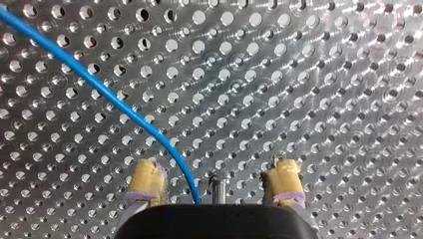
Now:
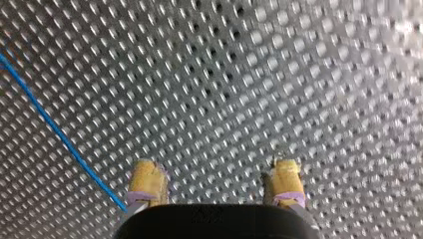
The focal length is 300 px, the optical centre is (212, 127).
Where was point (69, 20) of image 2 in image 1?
out of view
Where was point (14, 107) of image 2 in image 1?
out of view
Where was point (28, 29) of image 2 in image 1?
out of view
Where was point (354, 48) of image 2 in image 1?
out of view
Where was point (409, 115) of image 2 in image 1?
out of view
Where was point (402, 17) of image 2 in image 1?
out of view
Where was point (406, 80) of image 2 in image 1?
out of view
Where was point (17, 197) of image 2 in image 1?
out of view
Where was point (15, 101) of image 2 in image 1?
out of view
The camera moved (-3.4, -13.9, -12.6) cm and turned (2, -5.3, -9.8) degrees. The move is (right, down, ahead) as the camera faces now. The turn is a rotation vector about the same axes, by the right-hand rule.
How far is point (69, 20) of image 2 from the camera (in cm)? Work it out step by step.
Same point in image 1: out of view, so can't triangulate
Depth ≈ 30.7 cm
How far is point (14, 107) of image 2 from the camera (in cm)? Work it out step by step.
Same point in image 1: out of view, so can't triangulate
Depth ≈ 35.9 cm
